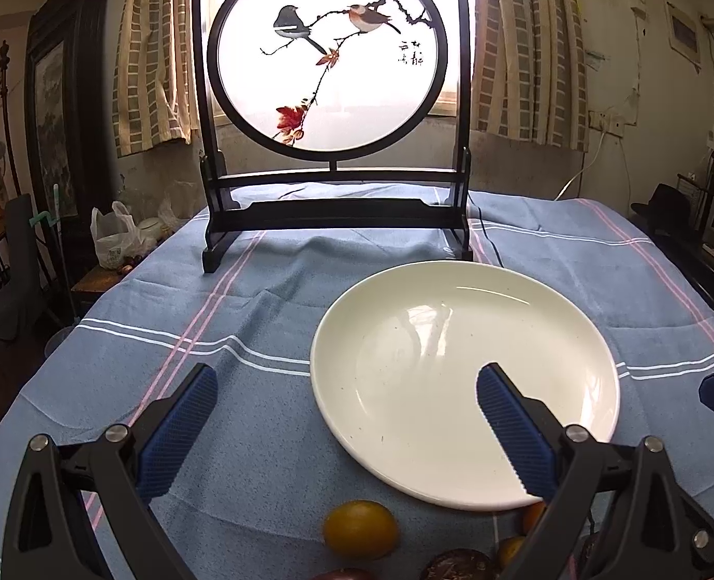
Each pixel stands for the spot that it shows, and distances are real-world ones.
The Euclidean distance from pixel [498, 445] to pixel [402, 279] measures 7.3 inches.
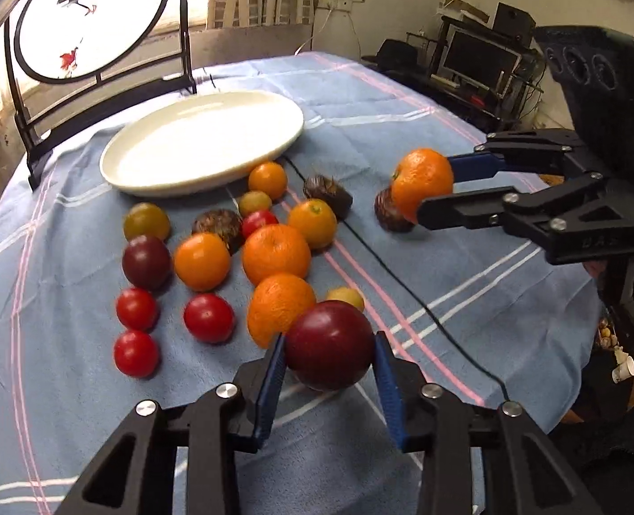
The Euclidean distance from pixel [333, 480] to pixel [402, 419] measures 3.2 inches.
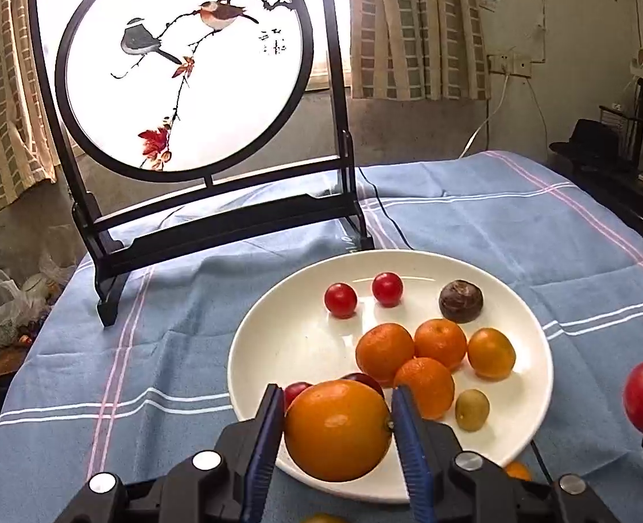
The Euclidean distance from pixel [187, 248] to pixel [436, 403] measures 14.0 inches.
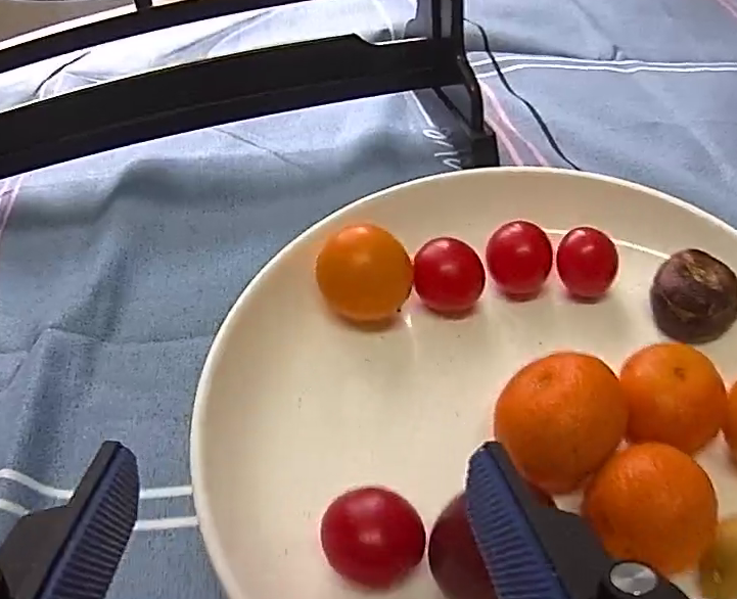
The Euclidean distance from pixel [489, 250] to pixel [600, 558] measures 7.8 inches.
